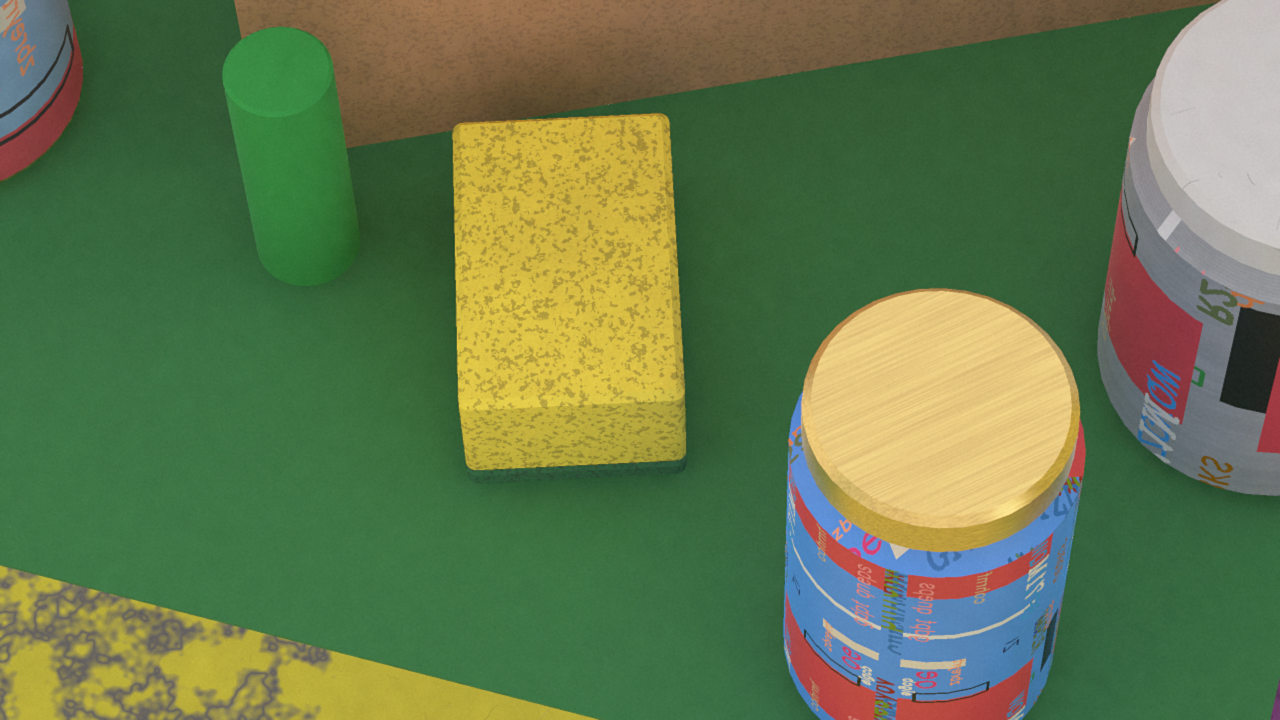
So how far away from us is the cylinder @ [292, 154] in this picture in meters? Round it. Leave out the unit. 0.92
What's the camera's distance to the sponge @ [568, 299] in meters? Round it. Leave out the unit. 0.93
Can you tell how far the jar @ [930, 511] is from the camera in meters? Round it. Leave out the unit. 0.80
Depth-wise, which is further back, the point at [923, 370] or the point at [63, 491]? point at [63, 491]
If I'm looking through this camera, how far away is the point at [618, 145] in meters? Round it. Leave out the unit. 0.95
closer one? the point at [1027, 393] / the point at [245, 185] point at [1027, 393]
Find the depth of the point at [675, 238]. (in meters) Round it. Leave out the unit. 0.94
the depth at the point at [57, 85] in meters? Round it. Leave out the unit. 0.98
